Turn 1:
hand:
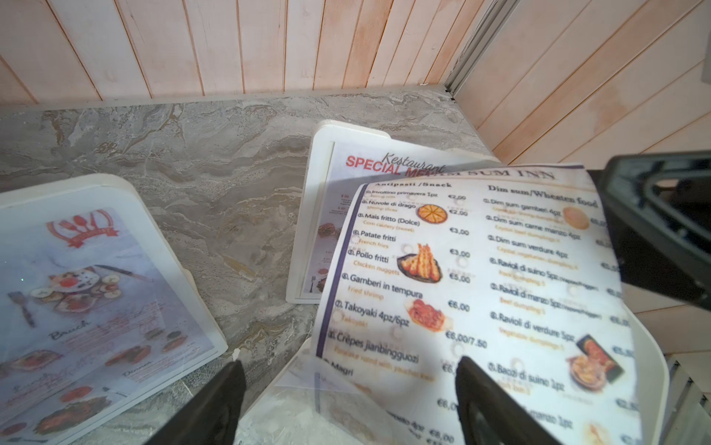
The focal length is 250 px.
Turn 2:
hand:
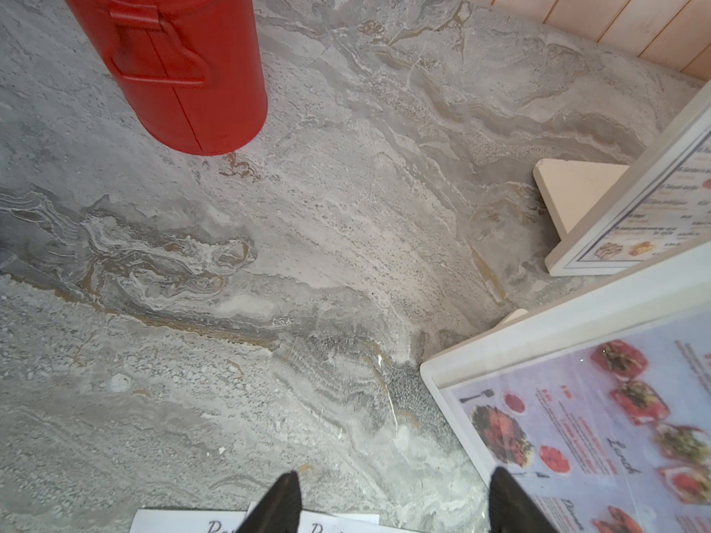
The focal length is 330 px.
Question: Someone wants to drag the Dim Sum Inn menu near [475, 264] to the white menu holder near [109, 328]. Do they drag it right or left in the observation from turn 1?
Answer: left

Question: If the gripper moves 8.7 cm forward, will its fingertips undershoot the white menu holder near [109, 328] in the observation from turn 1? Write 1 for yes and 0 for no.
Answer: 0

